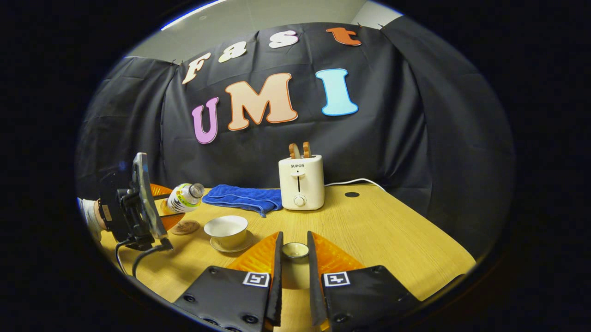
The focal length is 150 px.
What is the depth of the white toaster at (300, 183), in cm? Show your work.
True span ≈ 12.7 cm
Endpoints: (280, 185), (323, 181)
Span in pixels = √((323 - 280)² + (185 - 181)²) = 43 px
Distance = focal length · true span / span in pixels = 150 · 12.7 / 43 = 44.3 cm
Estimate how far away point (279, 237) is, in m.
0.12
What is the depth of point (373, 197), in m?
0.47
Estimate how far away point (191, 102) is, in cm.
77.4
